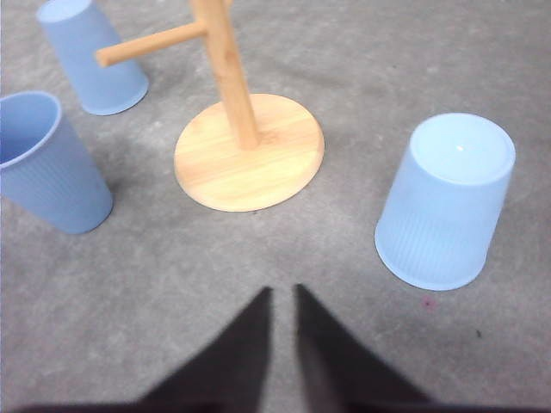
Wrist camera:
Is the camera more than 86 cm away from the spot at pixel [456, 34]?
no
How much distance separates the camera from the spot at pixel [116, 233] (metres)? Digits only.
0.354
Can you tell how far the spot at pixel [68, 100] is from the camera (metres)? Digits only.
0.483
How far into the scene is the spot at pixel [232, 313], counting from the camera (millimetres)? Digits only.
298
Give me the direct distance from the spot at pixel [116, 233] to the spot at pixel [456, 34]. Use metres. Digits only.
0.435
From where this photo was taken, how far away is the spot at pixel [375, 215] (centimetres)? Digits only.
33.3
